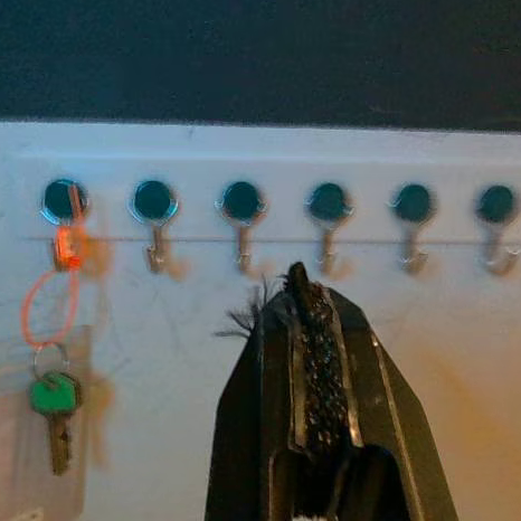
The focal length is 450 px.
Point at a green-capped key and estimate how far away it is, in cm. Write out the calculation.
Position in the image: (55, 395)
Endpoints: (55, 371), (55, 473)
Apparent size = 473 - 371 = 102 px
True size: about 4.9 cm
Distance from the camera = focal length * true size / apparent size = 450 * 4.9 / 102 = 21.6 cm
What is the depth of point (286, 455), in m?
0.067
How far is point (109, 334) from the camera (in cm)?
21.3
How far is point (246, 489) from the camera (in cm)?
6.4
